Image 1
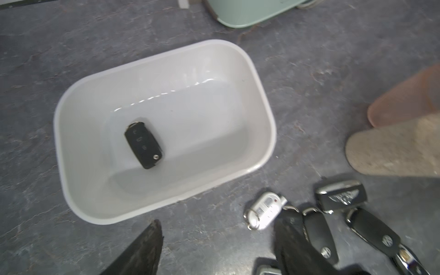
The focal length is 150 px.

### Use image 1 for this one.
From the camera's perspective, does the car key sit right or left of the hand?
Left.

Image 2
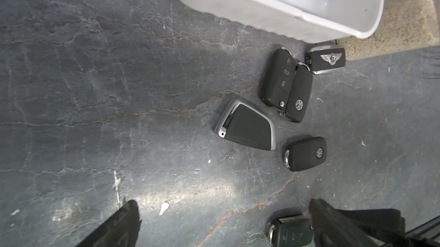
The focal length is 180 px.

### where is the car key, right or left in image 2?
Right.

